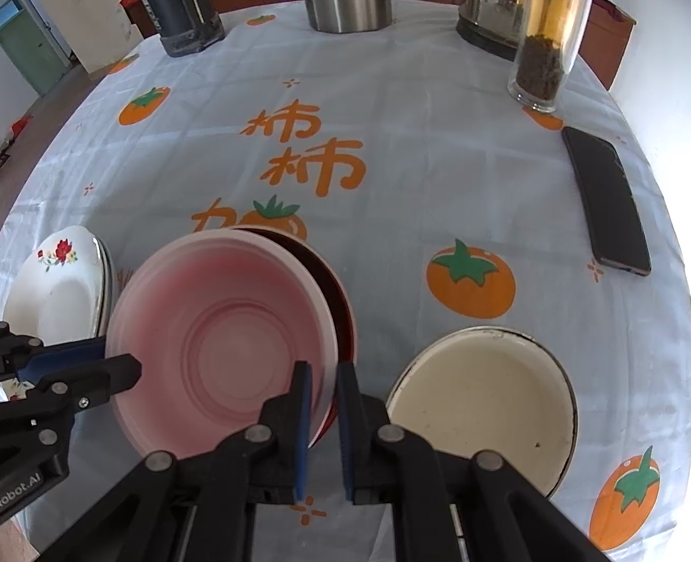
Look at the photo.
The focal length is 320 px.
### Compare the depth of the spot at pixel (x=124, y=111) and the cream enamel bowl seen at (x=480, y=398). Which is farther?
the spot at pixel (x=124, y=111)

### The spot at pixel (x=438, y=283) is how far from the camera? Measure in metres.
0.207 metres

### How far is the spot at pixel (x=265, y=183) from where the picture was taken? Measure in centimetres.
25.3 centimetres

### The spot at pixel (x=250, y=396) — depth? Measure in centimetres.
16.2 centimetres

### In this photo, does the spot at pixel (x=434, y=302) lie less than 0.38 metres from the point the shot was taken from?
yes

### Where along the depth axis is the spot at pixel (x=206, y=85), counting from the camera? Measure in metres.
0.342 metres

